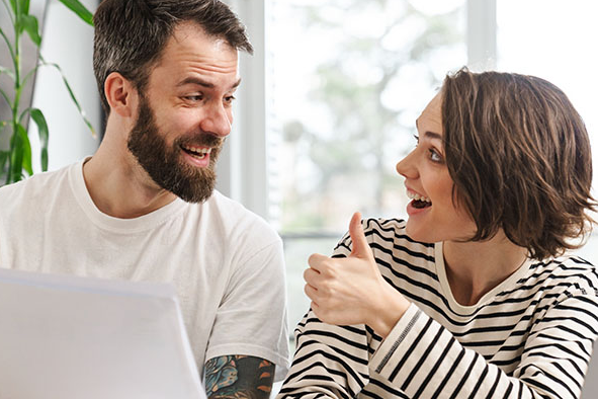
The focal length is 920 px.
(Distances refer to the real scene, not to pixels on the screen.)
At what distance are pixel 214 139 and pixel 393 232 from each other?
0.38 meters

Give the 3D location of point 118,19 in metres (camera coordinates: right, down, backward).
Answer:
(-0.34, -0.34, -1.76)

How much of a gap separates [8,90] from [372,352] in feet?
5.56

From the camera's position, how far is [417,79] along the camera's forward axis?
3.97 metres

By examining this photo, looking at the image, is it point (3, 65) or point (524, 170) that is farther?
point (3, 65)

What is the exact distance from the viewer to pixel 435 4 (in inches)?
155

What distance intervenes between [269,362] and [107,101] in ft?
2.08

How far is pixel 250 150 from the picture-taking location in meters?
3.93

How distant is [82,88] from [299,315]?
1.32 meters

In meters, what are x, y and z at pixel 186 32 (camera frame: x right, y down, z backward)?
(-0.21, -0.30, -1.69)

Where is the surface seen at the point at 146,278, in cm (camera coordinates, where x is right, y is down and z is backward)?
(-27, 14, -162)

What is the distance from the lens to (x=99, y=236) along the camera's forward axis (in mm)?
1644

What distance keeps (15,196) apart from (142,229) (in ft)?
0.79

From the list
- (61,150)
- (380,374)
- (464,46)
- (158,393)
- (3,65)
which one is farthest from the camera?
(464,46)

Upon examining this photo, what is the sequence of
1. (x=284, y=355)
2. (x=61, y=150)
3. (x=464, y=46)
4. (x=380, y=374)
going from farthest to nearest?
1. (x=464, y=46)
2. (x=61, y=150)
3. (x=284, y=355)
4. (x=380, y=374)

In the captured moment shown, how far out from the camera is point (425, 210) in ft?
4.81

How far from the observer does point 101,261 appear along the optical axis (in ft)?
5.38

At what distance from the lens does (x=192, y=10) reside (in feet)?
5.61

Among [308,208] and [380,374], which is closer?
[380,374]

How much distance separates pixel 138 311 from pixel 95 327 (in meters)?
0.06

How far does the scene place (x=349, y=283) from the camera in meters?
1.24

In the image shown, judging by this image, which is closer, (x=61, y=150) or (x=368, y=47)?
(x=61, y=150)

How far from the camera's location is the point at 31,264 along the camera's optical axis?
1.63 metres
